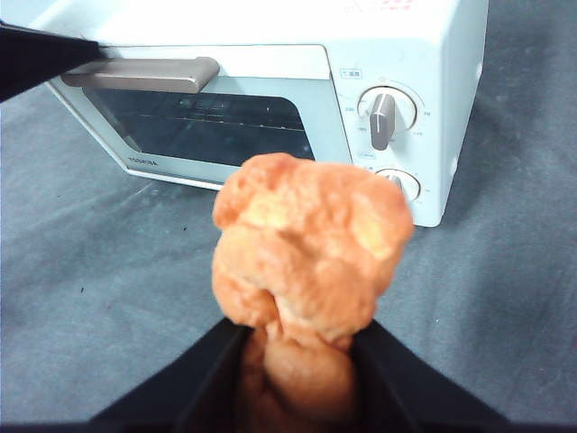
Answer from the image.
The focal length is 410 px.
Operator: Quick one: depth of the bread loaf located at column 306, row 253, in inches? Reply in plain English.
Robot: The bread loaf located at column 306, row 253 has a depth from the camera of 3.8 inches.
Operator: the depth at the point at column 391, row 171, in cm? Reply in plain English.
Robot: The distance from the camera to the point at column 391, row 171 is 29.9 centimetres.
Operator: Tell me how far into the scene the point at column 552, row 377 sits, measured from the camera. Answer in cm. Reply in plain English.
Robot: The distance between the lens and the point at column 552, row 377 is 28.1 centimetres.
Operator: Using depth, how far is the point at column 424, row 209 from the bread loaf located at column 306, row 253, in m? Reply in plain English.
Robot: The distance separating the point at column 424, row 209 and the bread loaf located at column 306, row 253 is roughly 0.247 metres.
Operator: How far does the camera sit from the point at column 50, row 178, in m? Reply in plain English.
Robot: The distance between the lens and the point at column 50, row 178 is 0.586 metres.
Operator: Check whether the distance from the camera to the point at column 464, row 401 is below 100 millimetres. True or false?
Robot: True.
